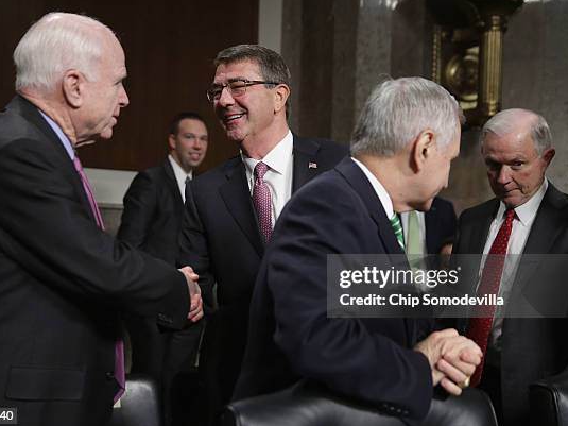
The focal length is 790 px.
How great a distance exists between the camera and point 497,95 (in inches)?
205

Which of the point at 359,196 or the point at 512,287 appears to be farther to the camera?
the point at 512,287

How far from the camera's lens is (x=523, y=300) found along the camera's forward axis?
2.61 meters

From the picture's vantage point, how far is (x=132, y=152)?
6.03 m

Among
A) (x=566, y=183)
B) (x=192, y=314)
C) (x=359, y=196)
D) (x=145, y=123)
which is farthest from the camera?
(x=145, y=123)

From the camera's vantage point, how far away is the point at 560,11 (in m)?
5.27

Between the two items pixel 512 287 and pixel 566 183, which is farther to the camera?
pixel 566 183

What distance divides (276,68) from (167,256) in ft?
8.18

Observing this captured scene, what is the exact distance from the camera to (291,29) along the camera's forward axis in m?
6.39

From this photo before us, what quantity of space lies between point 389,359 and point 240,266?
1078mm

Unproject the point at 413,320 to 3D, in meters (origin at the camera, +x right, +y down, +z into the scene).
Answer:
(0.29, 0.24, 1.76)

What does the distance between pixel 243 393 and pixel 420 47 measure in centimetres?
426

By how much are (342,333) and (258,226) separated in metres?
1.09

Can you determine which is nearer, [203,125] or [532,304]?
[532,304]

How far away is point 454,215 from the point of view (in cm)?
495

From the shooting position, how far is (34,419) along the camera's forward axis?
1.80 metres

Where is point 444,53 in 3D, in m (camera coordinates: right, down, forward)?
(1.13, -1.12, 5.62)

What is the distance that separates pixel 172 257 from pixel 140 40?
197 centimetres

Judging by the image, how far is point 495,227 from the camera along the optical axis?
2.88m

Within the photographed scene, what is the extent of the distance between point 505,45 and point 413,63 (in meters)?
0.62

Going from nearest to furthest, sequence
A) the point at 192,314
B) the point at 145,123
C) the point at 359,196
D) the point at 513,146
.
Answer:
the point at 359,196 → the point at 192,314 → the point at 513,146 → the point at 145,123

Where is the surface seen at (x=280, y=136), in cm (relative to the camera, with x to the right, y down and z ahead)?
(-1, -26, 265)

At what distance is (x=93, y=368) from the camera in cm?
192
